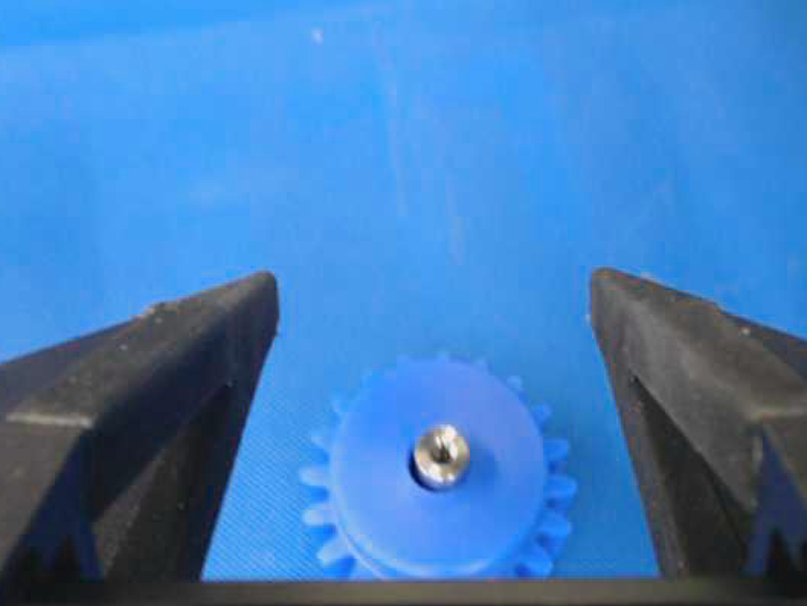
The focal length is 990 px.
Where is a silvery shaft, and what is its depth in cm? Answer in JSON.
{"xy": [441, 454], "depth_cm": 21.3}
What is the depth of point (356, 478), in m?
0.213
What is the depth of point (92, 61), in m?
0.340
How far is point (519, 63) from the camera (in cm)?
33.6
